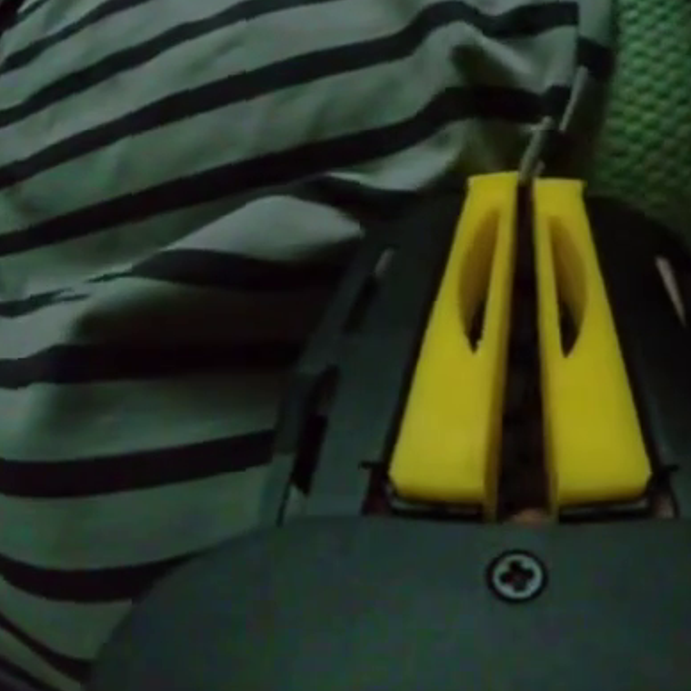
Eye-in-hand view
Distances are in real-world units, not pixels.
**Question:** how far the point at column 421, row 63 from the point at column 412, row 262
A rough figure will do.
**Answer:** Approximately 0.11 m.

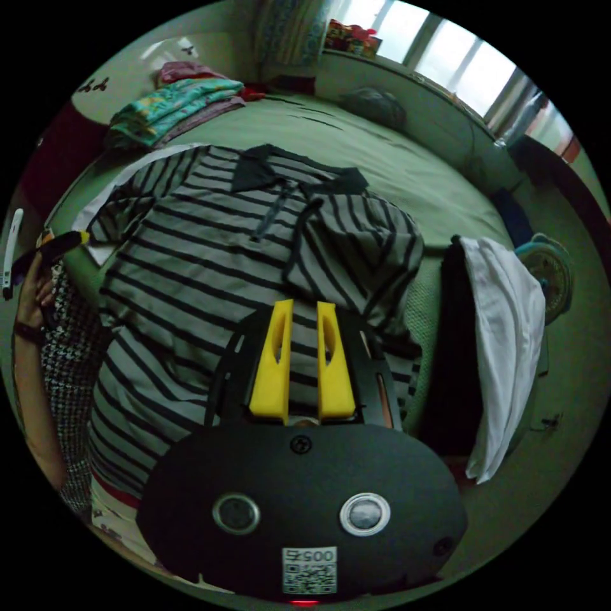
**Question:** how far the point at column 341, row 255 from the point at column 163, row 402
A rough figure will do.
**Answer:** Approximately 0.31 m.

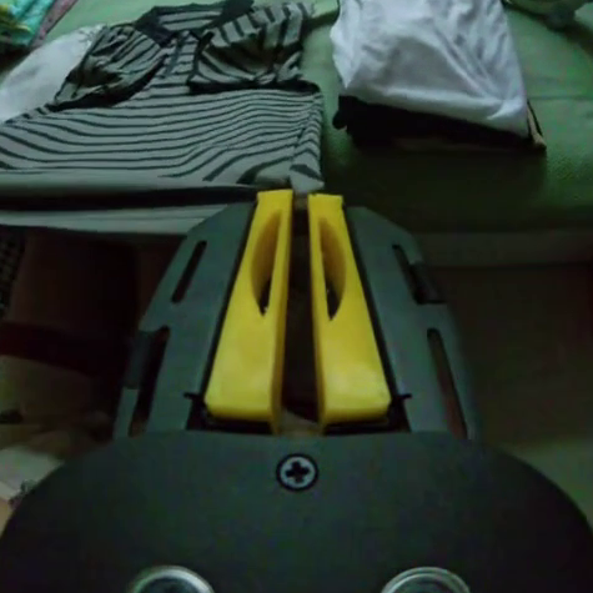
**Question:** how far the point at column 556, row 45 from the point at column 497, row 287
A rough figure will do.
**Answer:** Approximately 0.61 m.

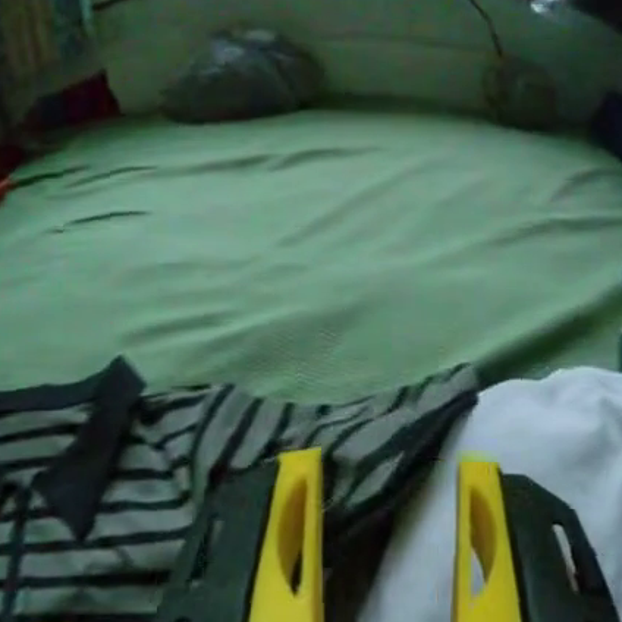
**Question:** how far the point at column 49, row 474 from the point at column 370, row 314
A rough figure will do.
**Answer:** Approximately 0.39 m.

